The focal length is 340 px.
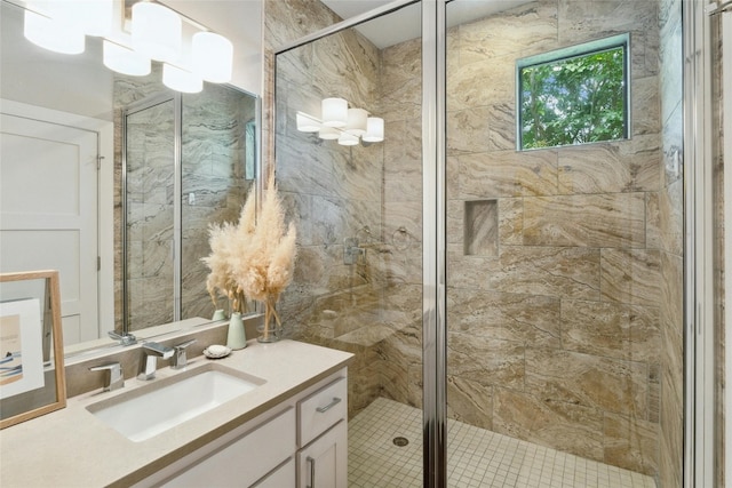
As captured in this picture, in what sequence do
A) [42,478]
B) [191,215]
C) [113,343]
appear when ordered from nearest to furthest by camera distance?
[42,478], [113,343], [191,215]

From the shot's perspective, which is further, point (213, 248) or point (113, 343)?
point (213, 248)

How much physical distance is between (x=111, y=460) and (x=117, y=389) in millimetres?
436

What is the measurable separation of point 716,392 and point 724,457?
145mm

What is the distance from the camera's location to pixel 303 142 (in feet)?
5.62

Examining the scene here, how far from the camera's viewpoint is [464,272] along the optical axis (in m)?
1.58

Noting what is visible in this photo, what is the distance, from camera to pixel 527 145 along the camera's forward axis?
1.53 metres

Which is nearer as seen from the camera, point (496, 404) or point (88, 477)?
point (88, 477)

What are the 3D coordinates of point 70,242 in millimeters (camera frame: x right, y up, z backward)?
(-938, 4, -1074)

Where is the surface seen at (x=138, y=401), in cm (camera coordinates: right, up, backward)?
(-75, -52, -112)

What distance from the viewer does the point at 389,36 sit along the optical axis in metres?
1.49

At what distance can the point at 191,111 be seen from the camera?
56.5 inches

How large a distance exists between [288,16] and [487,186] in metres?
1.39

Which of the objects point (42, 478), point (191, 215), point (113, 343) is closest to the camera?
point (42, 478)

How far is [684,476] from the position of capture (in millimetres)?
1030

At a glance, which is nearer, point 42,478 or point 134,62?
point 42,478

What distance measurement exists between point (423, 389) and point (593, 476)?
85 centimetres

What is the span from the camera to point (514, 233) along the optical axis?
1602mm

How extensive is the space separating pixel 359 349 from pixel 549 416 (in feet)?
3.14

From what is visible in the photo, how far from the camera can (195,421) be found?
0.91m

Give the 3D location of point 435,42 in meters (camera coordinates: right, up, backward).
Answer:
(0.28, 0.82, -1.37)

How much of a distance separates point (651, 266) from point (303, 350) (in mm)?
1422

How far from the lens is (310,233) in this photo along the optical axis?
1.70 m
